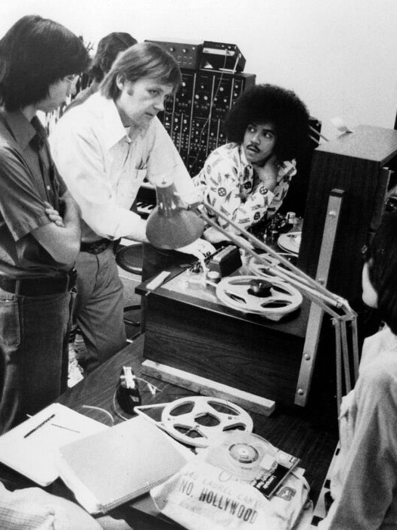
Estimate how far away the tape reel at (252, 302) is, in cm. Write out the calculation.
Endpoints: (215, 285), (300, 306)
Physical size ≈ 22.7 cm
Size in the image = √((300 − 215)² + (306 − 285)²) = 88 px
Focal length ≈ 620 px
Depth = focal length × physical size / size in the image = 620 × 22.7 / 88 = 159.9 cm
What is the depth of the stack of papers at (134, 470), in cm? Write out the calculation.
Endpoints: (75, 499), (185, 446)
Physical size ≈ 24.9 cm
Size in the image = √((185 − 75)² + (499 − 446)²) = 122 px
Depth = focal length × physical size / size in the image = 620 × 24.9 / 122 = 126.5 cm
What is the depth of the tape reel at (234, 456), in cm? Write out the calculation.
Endpoints: (214, 439), (272, 470)
Physical size ≈ 13.8 cm
Size in the image = √((272 − 214)² + (470 − 439)²) = 66 px
Depth = focal length × physical size / size in the image = 620 × 13.8 / 66 = 129.6 cm
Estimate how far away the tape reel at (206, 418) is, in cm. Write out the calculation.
Endpoints: (158, 423), (253, 423)
Physical size ≈ 22.6 cm
Size in the image = 253 − 158 = 95 px
Depth = focal length × physical size / size in the image = 620 × 22.6 / 95 = 147.5 cm
